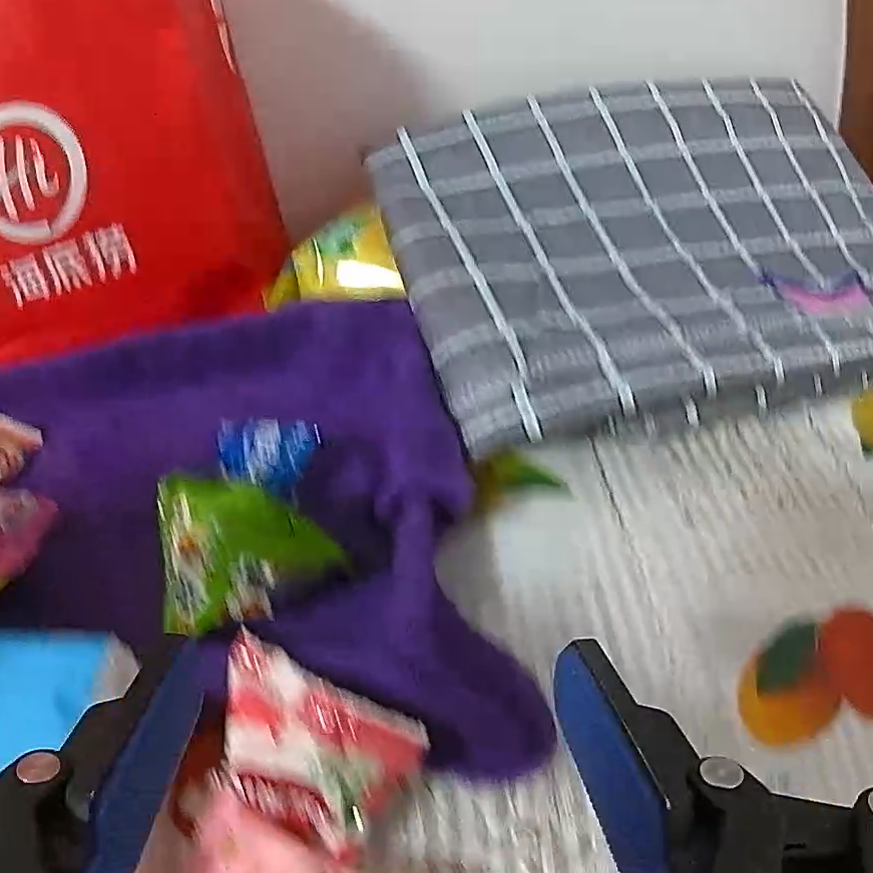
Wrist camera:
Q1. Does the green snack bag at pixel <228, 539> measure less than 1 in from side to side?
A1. No

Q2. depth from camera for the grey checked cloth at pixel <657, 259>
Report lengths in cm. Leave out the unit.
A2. 29.4

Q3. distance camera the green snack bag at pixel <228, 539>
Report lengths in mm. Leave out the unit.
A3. 203

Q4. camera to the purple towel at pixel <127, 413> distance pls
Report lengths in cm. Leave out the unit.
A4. 34.1

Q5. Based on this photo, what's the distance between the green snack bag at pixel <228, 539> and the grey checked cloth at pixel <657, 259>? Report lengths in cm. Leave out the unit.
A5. 26.1

